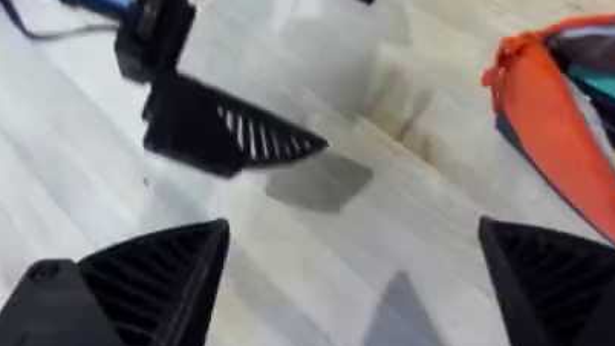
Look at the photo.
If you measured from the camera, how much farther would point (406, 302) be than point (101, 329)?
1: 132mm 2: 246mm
2: 246mm
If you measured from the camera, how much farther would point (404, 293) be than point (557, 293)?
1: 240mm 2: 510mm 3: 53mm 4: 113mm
1: 240mm
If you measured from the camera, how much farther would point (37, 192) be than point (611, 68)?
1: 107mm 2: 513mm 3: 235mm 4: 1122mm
3: 235mm
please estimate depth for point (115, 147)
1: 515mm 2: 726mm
1: 515mm
